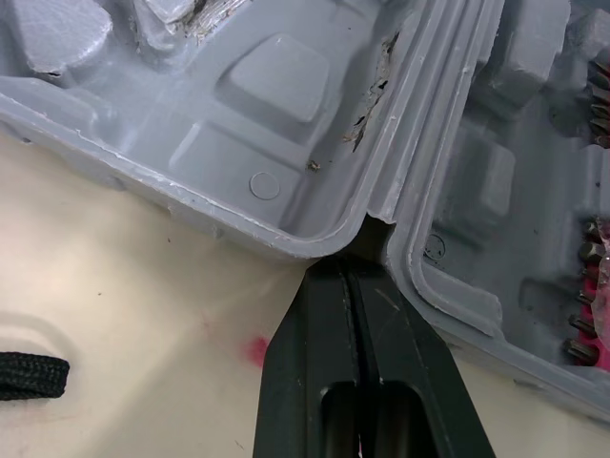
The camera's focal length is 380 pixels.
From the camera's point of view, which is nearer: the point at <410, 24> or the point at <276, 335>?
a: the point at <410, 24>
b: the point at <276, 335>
b
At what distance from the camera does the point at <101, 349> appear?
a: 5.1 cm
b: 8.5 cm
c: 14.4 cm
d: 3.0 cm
b
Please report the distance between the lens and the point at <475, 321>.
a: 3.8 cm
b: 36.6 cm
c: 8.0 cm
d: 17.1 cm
c
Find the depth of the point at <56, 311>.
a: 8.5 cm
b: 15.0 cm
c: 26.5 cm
a
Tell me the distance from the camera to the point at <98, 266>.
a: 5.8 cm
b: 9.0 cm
b
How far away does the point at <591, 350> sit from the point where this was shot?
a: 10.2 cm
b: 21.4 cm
a
